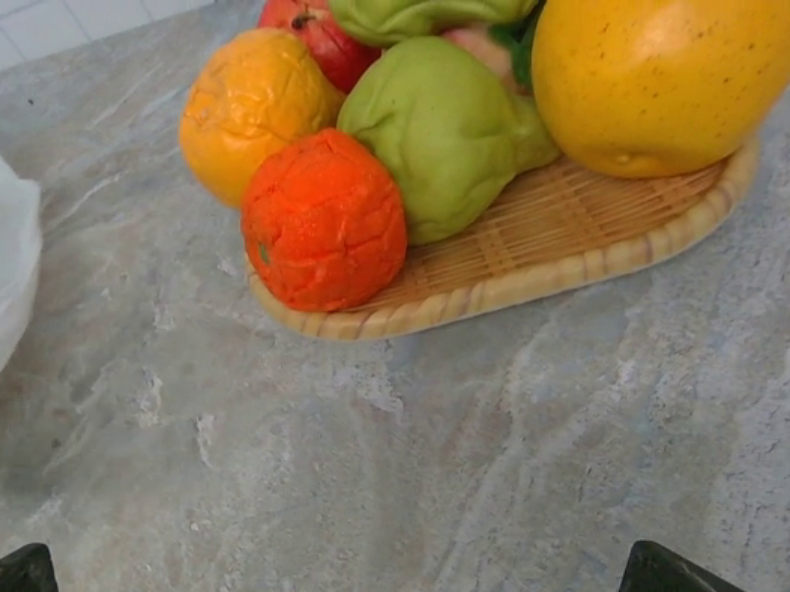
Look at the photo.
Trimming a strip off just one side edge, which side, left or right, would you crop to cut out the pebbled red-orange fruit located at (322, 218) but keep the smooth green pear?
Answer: Left
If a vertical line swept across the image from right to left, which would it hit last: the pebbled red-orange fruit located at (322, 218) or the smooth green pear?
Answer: The pebbled red-orange fruit
